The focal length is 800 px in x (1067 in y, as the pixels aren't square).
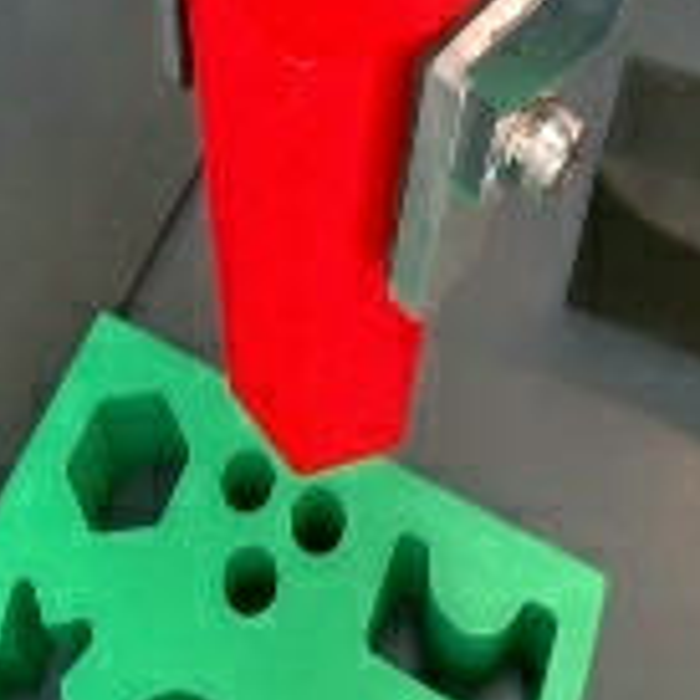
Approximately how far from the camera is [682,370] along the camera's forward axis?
0.401m

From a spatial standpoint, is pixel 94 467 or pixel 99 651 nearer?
pixel 99 651

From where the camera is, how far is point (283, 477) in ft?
1.071

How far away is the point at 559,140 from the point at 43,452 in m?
0.283

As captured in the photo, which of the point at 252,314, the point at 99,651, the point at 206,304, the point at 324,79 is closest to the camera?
the point at 324,79

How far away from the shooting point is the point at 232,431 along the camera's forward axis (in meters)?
0.336

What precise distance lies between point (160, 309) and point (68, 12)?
0.127m

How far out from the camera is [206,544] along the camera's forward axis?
0.316m

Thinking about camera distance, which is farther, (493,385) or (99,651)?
(493,385)

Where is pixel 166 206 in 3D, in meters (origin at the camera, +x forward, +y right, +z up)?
(0.437, -0.103, 0.060)

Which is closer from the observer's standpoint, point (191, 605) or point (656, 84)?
point (191, 605)

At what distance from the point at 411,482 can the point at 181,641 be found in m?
0.101

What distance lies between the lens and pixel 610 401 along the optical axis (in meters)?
0.395

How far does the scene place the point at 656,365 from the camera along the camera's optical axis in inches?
15.84

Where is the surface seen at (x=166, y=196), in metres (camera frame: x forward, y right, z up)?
(0.437, -0.103, 0.064)

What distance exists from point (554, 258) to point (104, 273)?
0.235 m

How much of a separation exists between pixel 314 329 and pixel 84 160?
11.65 inches

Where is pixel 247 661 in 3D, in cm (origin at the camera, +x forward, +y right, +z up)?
(29.7, -3.8, -8.6)

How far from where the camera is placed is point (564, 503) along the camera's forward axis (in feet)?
1.228

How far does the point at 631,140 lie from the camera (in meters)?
0.443

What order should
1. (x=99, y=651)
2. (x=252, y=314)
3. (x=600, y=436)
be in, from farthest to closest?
(x=600, y=436) > (x=99, y=651) > (x=252, y=314)

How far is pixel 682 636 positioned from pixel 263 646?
0.176 meters

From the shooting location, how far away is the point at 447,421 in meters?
0.392
